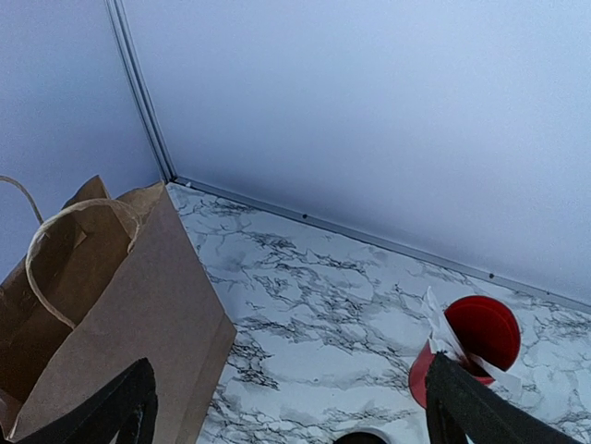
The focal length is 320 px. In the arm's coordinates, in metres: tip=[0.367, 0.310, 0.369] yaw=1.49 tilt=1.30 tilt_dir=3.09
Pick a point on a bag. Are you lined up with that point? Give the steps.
Bag: pixel (144, 314)
Going straight down, the gripper lands: below the picture
Gap right in the picture ≈ -0.135 m
Gap up in the picture ≈ 0.093 m
Picture right, in the arm's axes = (cos(yaw), sin(yaw)) = (cos(1.49), sin(1.49)) = (0.081, 0.997)
Picture up, in the arm's axes = (-sin(yaw), cos(yaw)) = (-0.997, 0.081)
Move = gap right × picture right + gap up × picture up = -0.135 × (0.081, 0.997) + 0.093 × (-0.997, 0.081) = (-0.104, -0.127) m
Goal = tip + move = (0.367, 0.310) + (-0.104, -0.127) = (0.263, 0.183) m
Length of the move = √((-0.104)² + (-0.127)²) = 0.164 m
Lined up (within 0.02 m)? 0.164 ≥ 0.02, so no
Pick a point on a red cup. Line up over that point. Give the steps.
Red cup: pixel (485, 326)
Going straight down, the gripper lands: below the picture
Gap right in the picture ≈ 0.221 m
Gap up in the picture ≈ 0.122 m
Picture right, in the arm's axes = (cos(yaw), sin(yaw)) = (cos(1.49), sin(1.49)) = (0.081, 0.997)
Picture up, in the arm's axes = (-sin(yaw), cos(yaw)) = (-0.997, 0.081)
Move = gap right × picture right + gap up × picture up = 0.221 × (0.081, 0.997) + 0.122 × (-0.997, 0.081) = (-0.104, 0.230) m
Goal = tip + move = (0.367, 0.310) + (-0.104, 0.230) = (0.263, 0.540) m
Length of the move = √((-0.104)² + 0.230²) = 0.252 m
Already lined up (within 0.02 m)? 0.252 ≥ 0.02, so no
